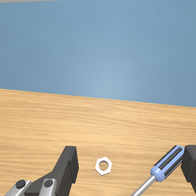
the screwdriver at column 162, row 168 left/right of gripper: right
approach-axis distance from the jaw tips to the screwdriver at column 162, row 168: 5.3cm
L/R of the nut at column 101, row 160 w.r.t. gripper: left
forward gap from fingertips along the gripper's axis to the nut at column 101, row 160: 6.2cm
